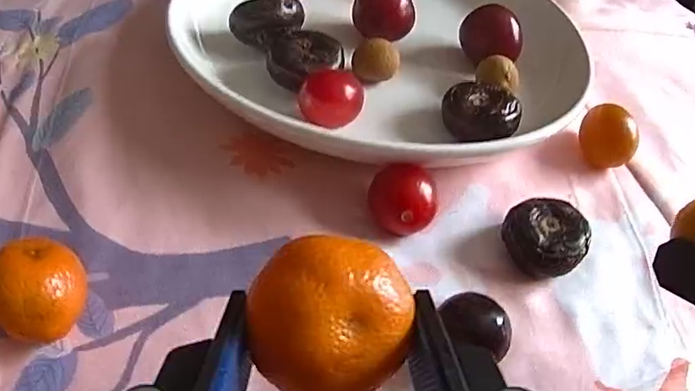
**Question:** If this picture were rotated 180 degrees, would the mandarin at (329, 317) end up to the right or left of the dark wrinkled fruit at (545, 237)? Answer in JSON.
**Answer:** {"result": "right"}

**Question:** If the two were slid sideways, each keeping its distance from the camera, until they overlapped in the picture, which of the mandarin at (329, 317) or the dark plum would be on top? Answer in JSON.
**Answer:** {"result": "the mandarin"}

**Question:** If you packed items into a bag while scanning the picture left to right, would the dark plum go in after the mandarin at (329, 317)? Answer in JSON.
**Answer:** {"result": "yes"}

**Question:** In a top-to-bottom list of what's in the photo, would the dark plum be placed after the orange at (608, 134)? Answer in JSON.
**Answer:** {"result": "yes"}

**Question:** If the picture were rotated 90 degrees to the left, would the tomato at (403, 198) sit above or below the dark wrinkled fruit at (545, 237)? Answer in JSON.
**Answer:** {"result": "below"}

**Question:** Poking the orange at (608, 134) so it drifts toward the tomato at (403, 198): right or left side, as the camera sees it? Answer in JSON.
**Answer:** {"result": "right"}

